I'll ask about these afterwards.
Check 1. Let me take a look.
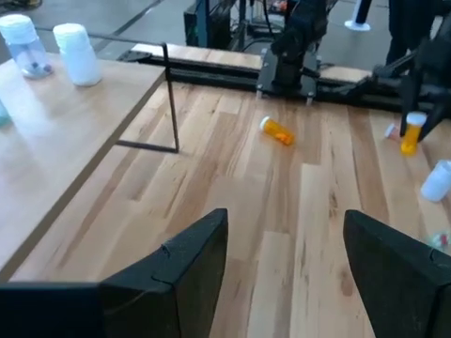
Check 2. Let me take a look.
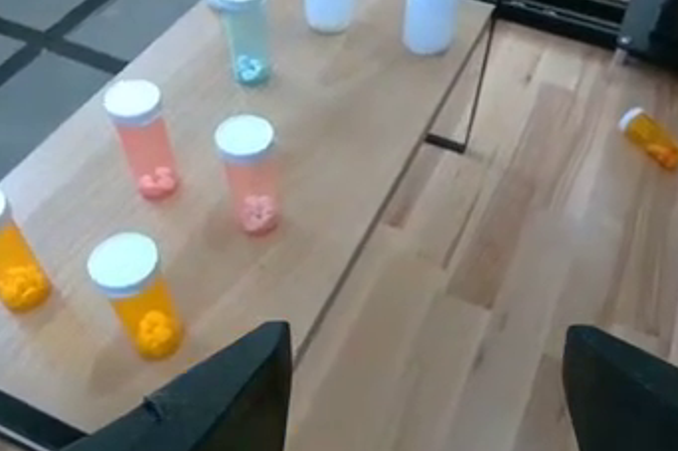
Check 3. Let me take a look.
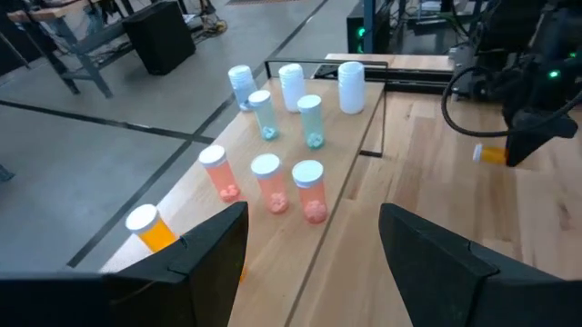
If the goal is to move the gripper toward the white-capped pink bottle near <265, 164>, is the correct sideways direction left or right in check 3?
left
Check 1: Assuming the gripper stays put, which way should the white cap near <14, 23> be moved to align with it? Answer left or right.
right
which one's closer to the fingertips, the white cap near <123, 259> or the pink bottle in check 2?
the white cap
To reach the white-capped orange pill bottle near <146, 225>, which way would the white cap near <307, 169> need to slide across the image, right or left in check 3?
left
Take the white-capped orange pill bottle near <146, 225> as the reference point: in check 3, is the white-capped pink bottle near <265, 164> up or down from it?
up
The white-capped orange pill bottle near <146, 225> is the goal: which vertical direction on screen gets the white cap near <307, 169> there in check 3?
down
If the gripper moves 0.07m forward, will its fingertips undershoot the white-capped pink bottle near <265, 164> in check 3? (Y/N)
Y
